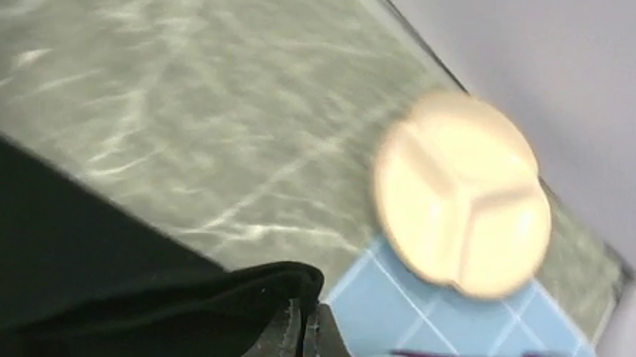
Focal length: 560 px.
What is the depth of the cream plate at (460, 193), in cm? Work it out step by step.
Real size ≈ 20.8 cm
Edge pixels: (396, 123), (533, 276)
Apparent size = √((533 − 396)² + (276 − 123)²) = 205 px
Distance from the camera = focal length × real size / apparent size = 560 × 20.8 / 205 = 56.8 cm
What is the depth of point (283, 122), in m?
0.532
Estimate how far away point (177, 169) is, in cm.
48.3
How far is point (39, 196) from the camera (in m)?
0.398
